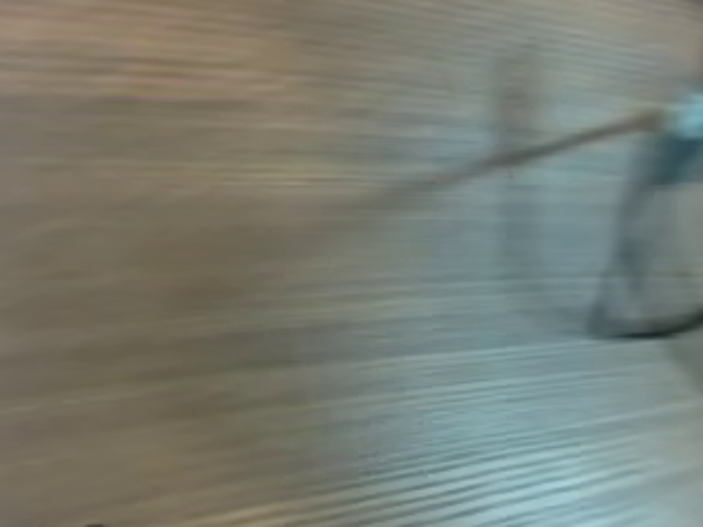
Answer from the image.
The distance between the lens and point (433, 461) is 26.7 cm.
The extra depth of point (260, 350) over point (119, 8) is 3.6 cm.
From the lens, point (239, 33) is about 20.5 cm away.
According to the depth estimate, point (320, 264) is 23.0 cm from the camera.
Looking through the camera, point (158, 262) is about 21.1 cm away.
